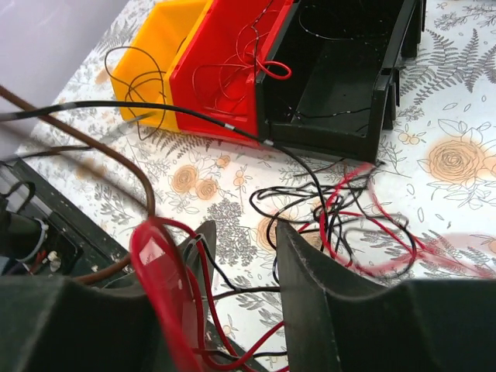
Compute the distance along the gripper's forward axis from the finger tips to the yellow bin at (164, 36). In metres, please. 0.394 m more.
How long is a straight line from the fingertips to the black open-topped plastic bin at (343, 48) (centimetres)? Approximately 30.1 cm.
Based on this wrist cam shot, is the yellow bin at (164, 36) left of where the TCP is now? yes
